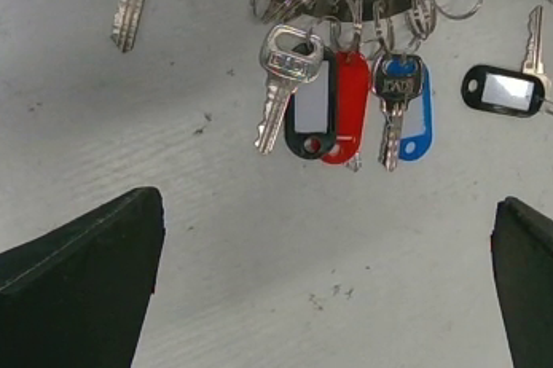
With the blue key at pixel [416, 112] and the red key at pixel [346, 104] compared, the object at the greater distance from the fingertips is the blue key.
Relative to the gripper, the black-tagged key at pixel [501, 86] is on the right.
